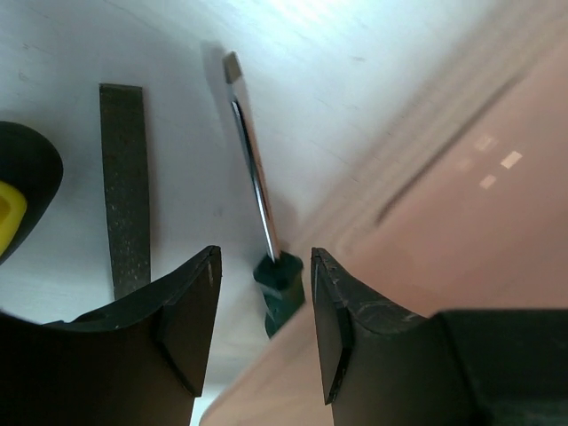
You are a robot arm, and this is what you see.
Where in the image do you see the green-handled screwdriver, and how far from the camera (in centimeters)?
(277, 288), 17.1 centimeters

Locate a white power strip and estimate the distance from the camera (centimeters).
I can't answer that: there isn't a white power strip in the photo.

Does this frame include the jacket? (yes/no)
No.

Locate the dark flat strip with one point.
(124, 191)

